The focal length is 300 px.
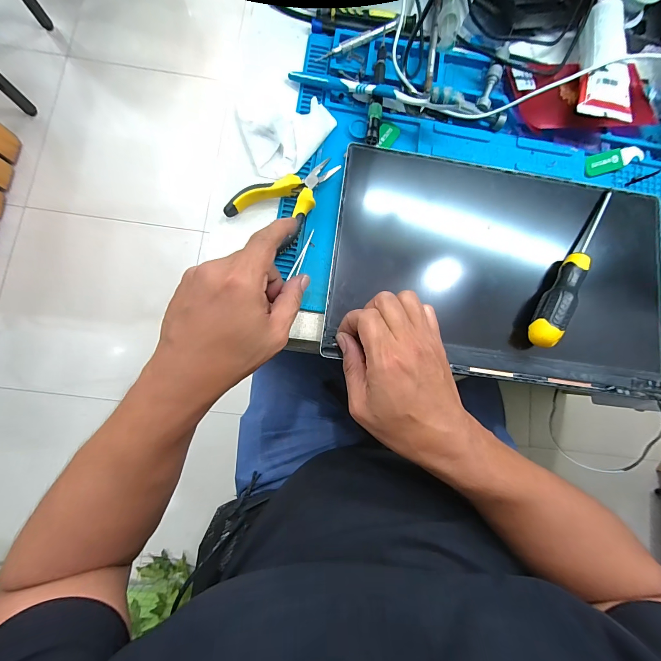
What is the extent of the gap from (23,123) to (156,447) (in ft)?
4.961

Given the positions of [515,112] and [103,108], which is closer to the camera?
[515,112]

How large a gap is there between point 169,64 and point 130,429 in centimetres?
159.6

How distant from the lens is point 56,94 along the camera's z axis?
1.091 m

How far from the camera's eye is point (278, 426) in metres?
0.454

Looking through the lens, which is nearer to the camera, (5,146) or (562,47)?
(562,47)

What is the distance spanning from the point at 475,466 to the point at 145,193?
4.811ft

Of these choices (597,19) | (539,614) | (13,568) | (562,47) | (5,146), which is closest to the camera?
(539,614)

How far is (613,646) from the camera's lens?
0.179m

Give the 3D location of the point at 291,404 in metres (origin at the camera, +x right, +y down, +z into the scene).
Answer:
(-0.061, 0.115, 0.469)

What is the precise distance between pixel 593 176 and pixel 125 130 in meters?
1.459

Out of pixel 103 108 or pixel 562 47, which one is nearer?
pixel 562 47

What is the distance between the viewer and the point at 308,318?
306 millimetres

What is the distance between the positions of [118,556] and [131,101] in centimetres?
146.7

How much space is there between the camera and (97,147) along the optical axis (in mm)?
1117

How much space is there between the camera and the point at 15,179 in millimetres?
1033

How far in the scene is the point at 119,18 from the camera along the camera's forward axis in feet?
3.936

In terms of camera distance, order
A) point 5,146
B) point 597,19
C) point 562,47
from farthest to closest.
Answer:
point 5,146, point 562,47, point 597,19

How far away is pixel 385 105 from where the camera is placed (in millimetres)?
334

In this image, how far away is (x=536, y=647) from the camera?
17.9cm

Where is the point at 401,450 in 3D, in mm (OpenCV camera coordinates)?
(56, 95, 239)

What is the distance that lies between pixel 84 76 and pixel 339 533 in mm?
1626

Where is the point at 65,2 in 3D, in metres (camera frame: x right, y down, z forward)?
(-1.013, -1.254, 1.159)
